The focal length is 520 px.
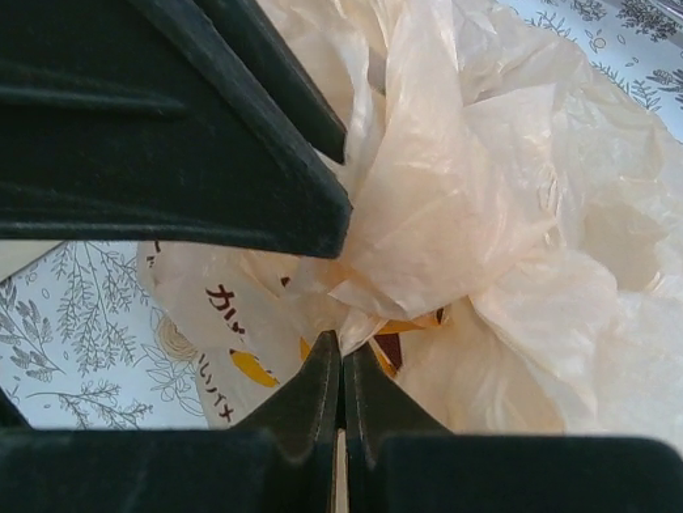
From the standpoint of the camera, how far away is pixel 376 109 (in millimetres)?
116

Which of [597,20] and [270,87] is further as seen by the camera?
[597,20]

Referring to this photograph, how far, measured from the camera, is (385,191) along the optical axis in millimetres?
113

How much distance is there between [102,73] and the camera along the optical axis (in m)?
0.079

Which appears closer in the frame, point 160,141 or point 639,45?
point 160,141

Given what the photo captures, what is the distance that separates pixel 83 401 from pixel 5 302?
93 mm

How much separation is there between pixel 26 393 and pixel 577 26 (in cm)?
44.2

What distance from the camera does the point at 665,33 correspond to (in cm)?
34.2

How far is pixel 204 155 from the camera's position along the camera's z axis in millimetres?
86

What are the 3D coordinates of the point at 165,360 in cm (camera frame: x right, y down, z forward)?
(-11.2, 6.6, 32.6)

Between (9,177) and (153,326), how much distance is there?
260 mm

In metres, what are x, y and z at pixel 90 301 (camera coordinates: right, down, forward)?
(-0.168, 0.030, 0.344)

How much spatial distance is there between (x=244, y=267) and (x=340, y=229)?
0.106 metres

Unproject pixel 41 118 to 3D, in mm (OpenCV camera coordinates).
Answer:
(-48, -22, 83)

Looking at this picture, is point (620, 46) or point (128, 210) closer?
point (128, 210)

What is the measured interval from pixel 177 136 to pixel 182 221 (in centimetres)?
1.6

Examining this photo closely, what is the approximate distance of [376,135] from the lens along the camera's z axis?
115mm

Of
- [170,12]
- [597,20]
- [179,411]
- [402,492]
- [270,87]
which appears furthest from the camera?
[597,20]

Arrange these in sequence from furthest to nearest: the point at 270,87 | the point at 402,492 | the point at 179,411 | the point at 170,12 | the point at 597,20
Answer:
the point at 597,20
the point at 179,411
the point at 270,87
the point at 170,12
the point at 402,492

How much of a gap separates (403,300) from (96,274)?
0.951ft

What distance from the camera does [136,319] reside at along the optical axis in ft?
1.101

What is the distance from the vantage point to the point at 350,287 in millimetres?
126

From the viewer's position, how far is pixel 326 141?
0.347ft
